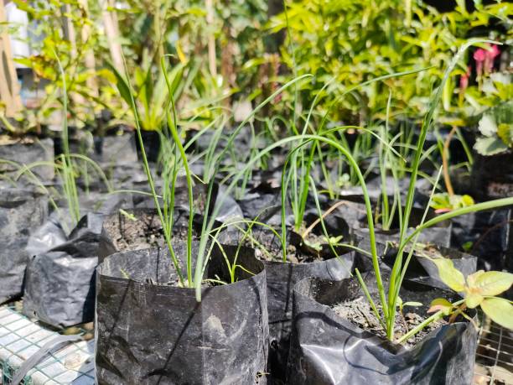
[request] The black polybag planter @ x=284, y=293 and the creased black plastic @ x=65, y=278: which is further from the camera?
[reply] The creased black plastic.
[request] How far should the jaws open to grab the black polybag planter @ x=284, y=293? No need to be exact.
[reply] 11 centimetres.
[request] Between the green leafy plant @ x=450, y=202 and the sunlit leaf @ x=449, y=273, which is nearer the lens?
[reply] The sunlit leaf.
